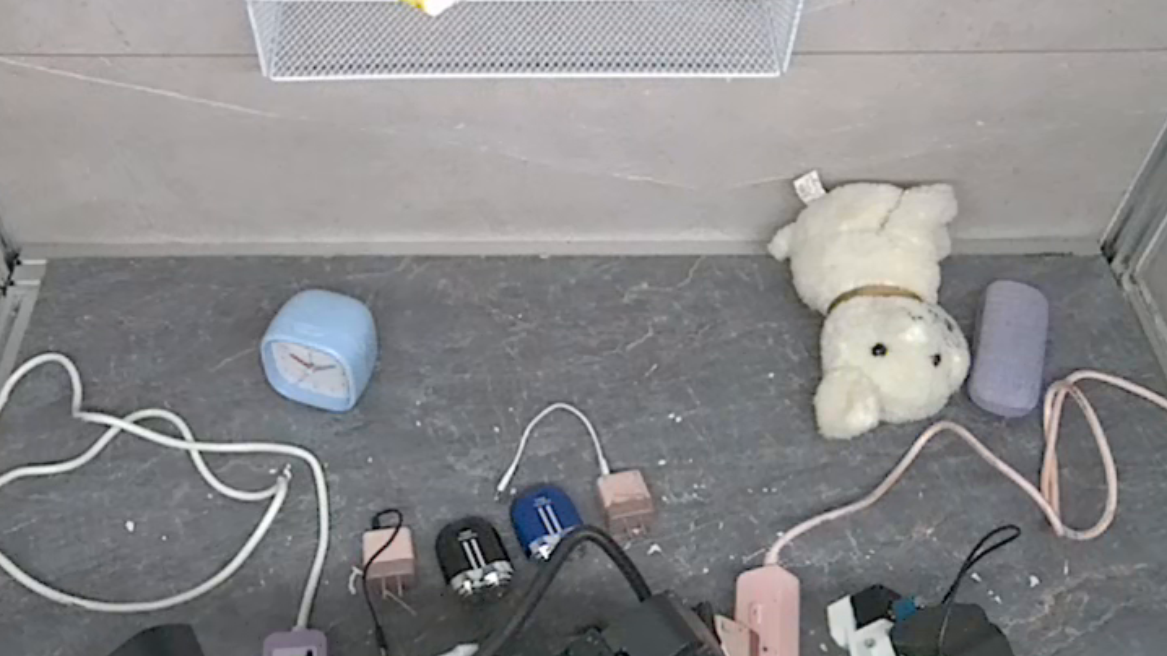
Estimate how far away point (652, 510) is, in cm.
101.2
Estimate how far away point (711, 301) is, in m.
1.197
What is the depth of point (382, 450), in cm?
107.9
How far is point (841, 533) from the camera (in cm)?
102.3
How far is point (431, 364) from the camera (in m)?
1.140
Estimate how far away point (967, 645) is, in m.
0.684
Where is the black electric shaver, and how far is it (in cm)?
(475, 561), 96.5 cm
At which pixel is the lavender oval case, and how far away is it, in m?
(1010, 372), 1.096 m
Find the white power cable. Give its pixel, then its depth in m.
(203, 452), 1.064 m
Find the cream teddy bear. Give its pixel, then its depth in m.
(891, 345), 1.051 m
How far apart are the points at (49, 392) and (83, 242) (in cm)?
21.9
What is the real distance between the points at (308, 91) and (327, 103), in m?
0.023
